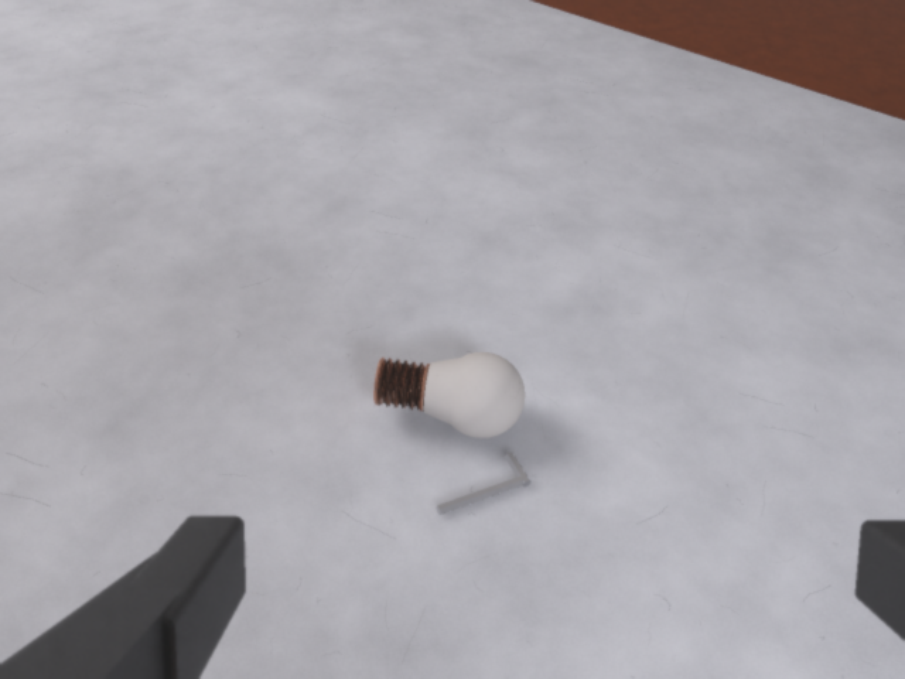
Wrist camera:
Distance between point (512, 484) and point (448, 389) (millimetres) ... 56 mm
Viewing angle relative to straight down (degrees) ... 46°
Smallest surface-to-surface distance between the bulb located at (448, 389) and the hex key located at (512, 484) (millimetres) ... 10 mm
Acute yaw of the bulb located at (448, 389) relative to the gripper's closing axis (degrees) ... 8°
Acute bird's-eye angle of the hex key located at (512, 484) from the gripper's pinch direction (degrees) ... 24°
